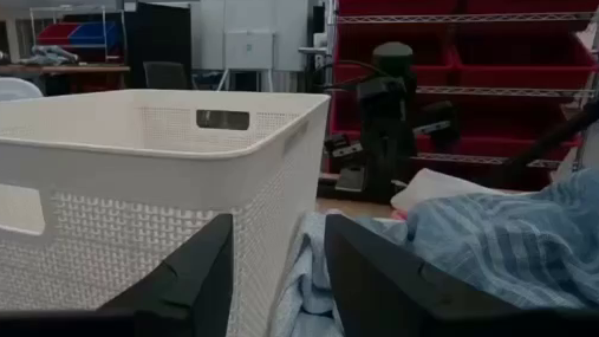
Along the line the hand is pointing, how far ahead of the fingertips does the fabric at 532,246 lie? 15 cm
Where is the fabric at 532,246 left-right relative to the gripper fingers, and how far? right: 20 cm
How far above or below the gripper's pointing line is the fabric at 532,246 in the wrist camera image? down: 10 cm
